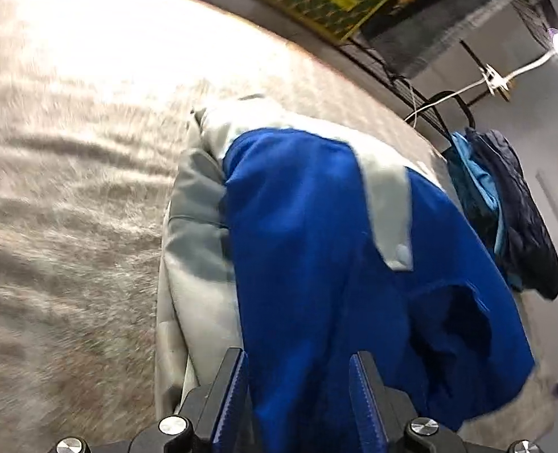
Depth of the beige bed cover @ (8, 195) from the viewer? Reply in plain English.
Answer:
Approximately 16.2 cm.
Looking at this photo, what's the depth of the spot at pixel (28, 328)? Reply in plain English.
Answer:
Close to 13.7 cm.
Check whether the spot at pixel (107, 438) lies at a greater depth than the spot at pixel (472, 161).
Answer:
nope
